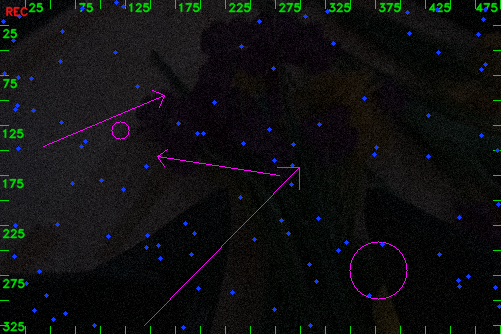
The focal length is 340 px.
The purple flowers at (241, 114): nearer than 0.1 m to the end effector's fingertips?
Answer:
Yes
